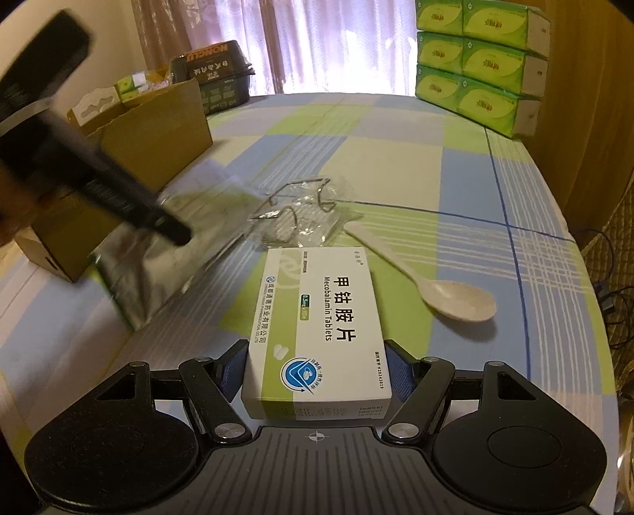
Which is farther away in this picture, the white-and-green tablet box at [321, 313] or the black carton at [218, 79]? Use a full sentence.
Of the two, the white-and-green tablet box at [321, 313] and the black carton at [218, 79], the farther is the black carton.
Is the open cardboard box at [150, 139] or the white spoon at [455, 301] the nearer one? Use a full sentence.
Of the open cardboard box at [150, 139] and the white spoon at [455, 301], the one in front from the camera's view is the white spoon.
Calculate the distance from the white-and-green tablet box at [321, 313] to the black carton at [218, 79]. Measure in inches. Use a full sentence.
The white-and-green tablet box at [321, 313] and the black carton at [218, 79] sit about 26.0 inches from each other.
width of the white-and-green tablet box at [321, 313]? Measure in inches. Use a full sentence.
The breadth of the white-and-green tablet box at [321, 313] is about 2.4 inches.
